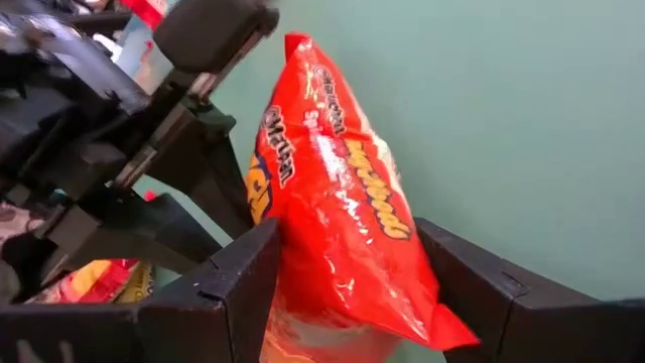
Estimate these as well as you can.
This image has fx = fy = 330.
Question: how far the red-orange Maruchan noodle packet at pixel [338, 202] from gripper fingers
Measure in centimeters.
Answer: 1.8 cm.

